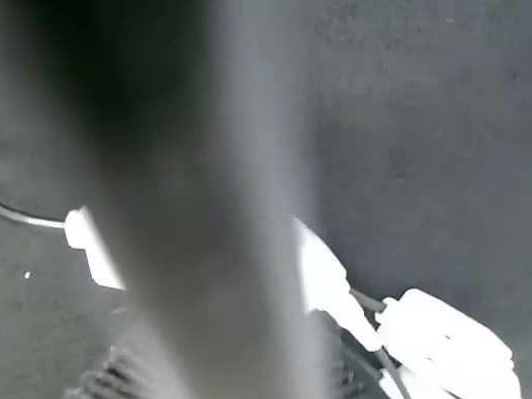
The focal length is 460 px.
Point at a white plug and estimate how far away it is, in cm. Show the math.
Location: (440, 343)
Edge pixels: (447, 390), (488, 330)
Span in the image = √((488 − 447)² + (390 − 330)²) = 73 px
Actual span ≈ 3.3 cm
Distance from the camera = focal length × actual span ÷ span in the image = 460 × 3.3 ÷ 73 = 20.8 cm
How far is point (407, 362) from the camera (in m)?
0.210
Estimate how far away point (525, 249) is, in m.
0.204
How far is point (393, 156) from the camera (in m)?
0.183
